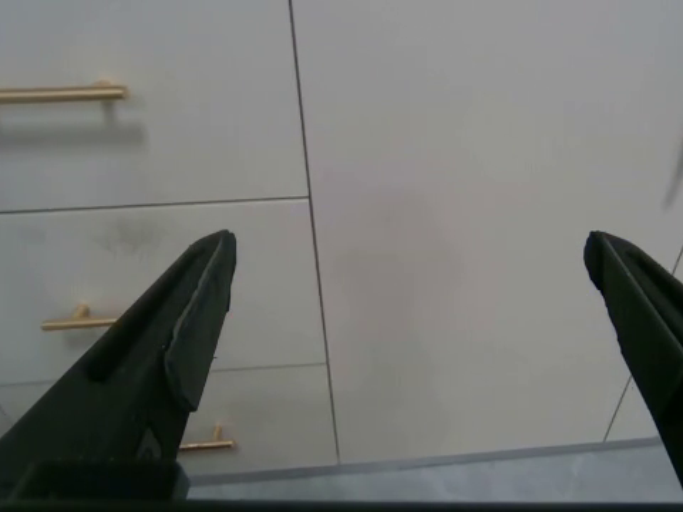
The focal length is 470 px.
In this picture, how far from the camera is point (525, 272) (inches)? 20
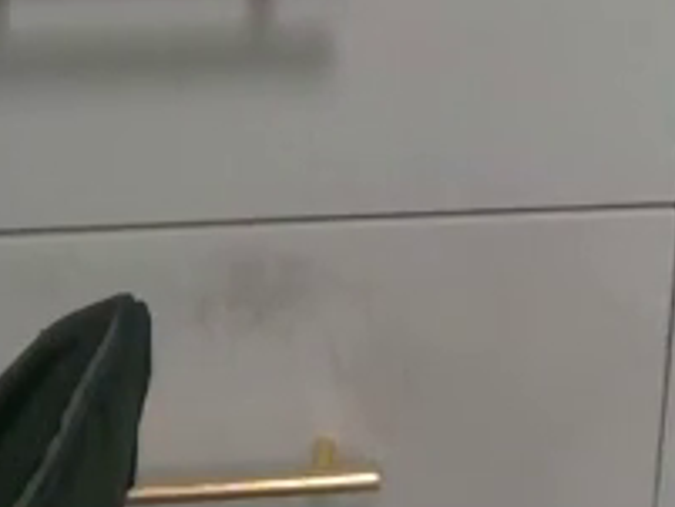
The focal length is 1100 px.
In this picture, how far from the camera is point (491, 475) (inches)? 20
